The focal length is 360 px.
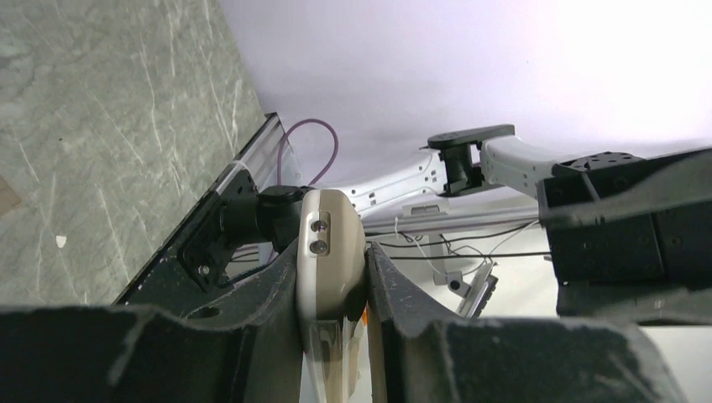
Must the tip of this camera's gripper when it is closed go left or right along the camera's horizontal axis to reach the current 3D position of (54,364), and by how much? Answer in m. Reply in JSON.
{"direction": "left", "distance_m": 0.020}

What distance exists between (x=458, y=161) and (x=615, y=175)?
344 mm

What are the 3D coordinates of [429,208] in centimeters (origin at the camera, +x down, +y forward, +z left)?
(1.1, 80.0, -16.4)

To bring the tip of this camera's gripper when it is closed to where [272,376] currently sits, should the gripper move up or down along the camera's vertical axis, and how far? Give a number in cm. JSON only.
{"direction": "down", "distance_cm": 1.9}

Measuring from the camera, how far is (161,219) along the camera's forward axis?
397 mm

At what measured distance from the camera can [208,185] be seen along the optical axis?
0.48 metres

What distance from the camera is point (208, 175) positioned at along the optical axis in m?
0.49

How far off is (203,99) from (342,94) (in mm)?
259

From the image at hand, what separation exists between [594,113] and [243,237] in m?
0.66

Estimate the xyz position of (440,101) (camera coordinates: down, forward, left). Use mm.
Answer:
(-187, 660, -155)

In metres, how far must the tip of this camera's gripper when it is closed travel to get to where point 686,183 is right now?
0.17

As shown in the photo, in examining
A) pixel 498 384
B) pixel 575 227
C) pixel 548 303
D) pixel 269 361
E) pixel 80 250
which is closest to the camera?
pixel 498 384

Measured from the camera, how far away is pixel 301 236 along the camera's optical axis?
0.11 m

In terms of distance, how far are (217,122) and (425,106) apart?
0.36m

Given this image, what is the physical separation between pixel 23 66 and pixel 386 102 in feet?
1.67

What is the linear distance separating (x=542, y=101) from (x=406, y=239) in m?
0.38

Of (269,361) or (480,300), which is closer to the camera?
(269,361)

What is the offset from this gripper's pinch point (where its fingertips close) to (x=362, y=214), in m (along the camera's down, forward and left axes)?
(-0.003, 0.328, -0.016)

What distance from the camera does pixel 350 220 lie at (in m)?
0.12

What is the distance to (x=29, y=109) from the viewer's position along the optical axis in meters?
0.28

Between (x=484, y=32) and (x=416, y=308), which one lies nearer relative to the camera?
(x=416, y=308)

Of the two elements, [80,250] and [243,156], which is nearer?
[80,250]

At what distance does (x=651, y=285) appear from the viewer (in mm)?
178

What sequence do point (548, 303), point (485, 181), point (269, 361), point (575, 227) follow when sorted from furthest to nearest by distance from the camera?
point (548, 303) → point (485, 181) → point (575, 227) → point (269, 361)

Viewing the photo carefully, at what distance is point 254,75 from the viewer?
0.66 m

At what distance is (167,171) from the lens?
1.363 ft

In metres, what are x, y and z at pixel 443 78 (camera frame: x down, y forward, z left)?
(-0.219, 0.633, -0.155)
